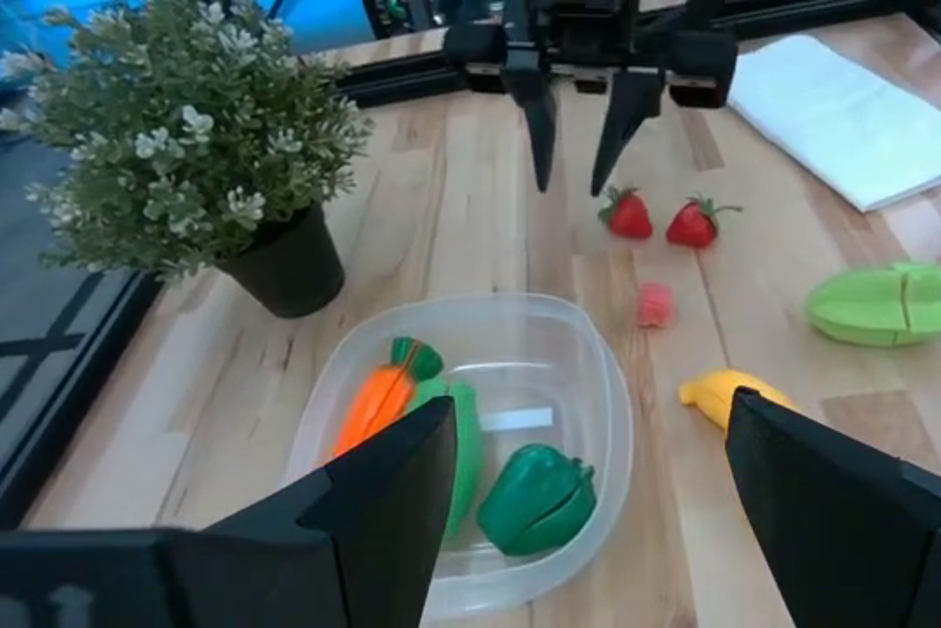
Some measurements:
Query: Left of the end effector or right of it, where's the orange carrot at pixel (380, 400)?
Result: Left.
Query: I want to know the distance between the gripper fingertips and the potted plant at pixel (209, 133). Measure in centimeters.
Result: Around 27.2 cm, I'd say.
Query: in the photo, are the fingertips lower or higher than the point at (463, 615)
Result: In the photo, the fingertips appear higher than the point at (463, 615).
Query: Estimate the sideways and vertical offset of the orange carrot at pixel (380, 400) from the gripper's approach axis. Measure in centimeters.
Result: Move the gripper 9.6 cm left and 9.3 cm down.
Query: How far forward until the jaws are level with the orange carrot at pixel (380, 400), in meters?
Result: Still 0.181 m.
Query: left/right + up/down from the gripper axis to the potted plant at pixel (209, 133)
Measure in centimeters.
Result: The alignment correction needed for the potted plant at pixel (209, 133) in the gripper frame is 17.6 cm left and 4.7 cm up.
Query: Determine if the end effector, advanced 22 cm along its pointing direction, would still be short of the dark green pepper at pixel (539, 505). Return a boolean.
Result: false
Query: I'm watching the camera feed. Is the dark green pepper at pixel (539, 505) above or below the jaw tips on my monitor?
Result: The dark green pepper at pixel (539, 505) appears below the jaw tips in the frame.
